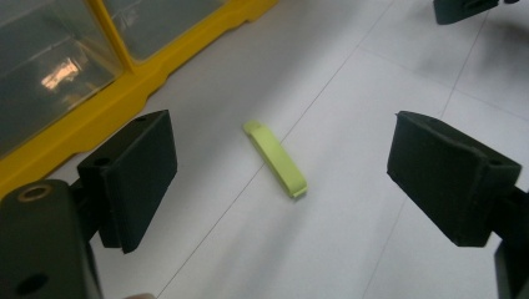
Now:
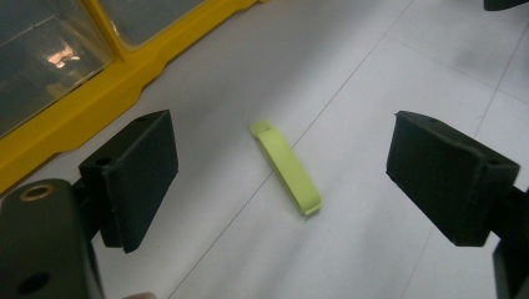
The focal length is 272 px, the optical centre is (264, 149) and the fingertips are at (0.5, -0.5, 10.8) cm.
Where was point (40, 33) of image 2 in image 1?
[58, 51]
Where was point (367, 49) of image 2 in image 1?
[343, 58]
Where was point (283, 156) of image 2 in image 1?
[273, 149]
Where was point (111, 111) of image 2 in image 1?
[121, 117]
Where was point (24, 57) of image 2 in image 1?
[43, 73]
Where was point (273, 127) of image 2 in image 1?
[264, 125]
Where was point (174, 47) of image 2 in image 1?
[174, 61]
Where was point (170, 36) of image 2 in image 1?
[171, 51]
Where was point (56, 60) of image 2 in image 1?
[72, 74]
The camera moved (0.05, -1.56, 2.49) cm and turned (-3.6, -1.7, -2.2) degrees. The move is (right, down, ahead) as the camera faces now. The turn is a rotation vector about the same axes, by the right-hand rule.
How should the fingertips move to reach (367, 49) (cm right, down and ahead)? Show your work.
Same point in image 1: (343, 58)
Lens distortion: small
With the camera's turn undone = (343, 58) rotated by (3.6, 1.7, 2.2) degrees = (358, 41)
Shift in x = 358 - 367 = -9 px, too small to triangulate
Depth: about 21.8 cm
Right of the camera = (x - centre x) * depth / focal length = (367 - 264) * 21.8 / 272 = 8.3 cm
Down from the camera = (y - centre y) * depth / focal length = (49 - 149) * 21.8 / 272 = -8.0 cm
Offset = (right, down, depth) - fingertips = (8.3, -8.0, 21.8) - (0.5, -0.5, 10.8) = (7.8, -7.5, 11.0) cm
Between the fingers? no
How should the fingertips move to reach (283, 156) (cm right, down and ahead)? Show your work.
Same point in image 1: (273, 149)
Lens distortion: small
With the camera's turn undone = (273, 149) rotated by (3.6, 1.7, 2.2) degrees = (281, 132)
Shift in y = 132 - 156 = -24 px
Pixels from centre = 132 - 149 = -17 px
Depth = (focal length * move down - pixels from centre * move ahead) / shift = (272 * (-1.56) - (-17) * 2.49) / (-24) = (-424.32 - (-42.33)) / (-24) = -381.99 / (-24) = 15.9 cm
Right of the camera = (x - centre x) * depth / focal length = (283 - 264) * 15.9 / 272 = 1.1 cm
Down from the camera = (y - centre y) * depth / focal length = (156 - 149) * 15.9 / 272 = 0.4 cm
Offset = (right, down, depth) - fingertips = (1.1, 0.4, 15.9) - (0.5, -0.5, 10.8) = (0.6, 0.9, 5.1) cm
Between the fingers? no
